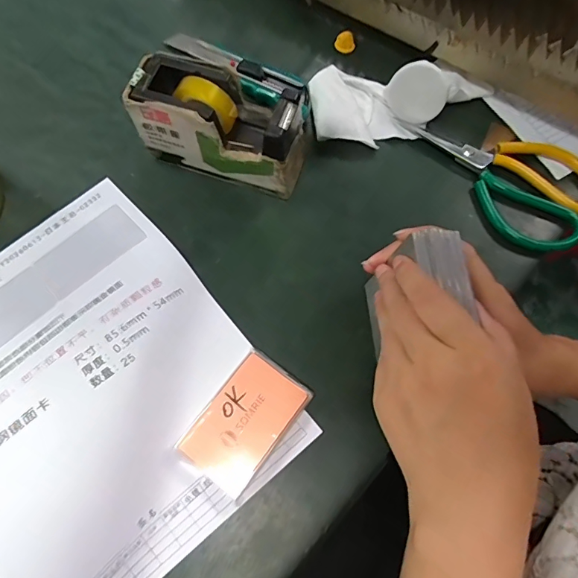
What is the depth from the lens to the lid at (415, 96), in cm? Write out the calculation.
Opposite edges: (418, 60), (418, 125)
Actual size across the view ≈ 6.1 cm
Apparent size = 125 − 60 = 65 px
Focal length ≈ 430 px
Depth = focal length × actual size / apparent size = 430 × 6.1 / 65 = 40.4 cm
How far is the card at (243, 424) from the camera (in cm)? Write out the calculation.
Opposite edges: (284, 372), (204, 475)
Actual size across the view ≈ 9.5 cm
Apparent size = √((284 − 204)² + (475 − 372)²) = 130 px
Depth = focal length × actual size / apparent size = 430 × 9.5 / 130 = 31.4 cm
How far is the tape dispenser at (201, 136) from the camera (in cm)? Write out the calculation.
Opposite edges: (122, 92), (308, 150)
Actual size across the view ≈ 16.5 cm
Apparent size = √((308 − 122)² + (150 − 92)²) = 195 px
Depth = focal length × actual size / apparent size = 430 × 16.5 / 195 = 36.4 cm
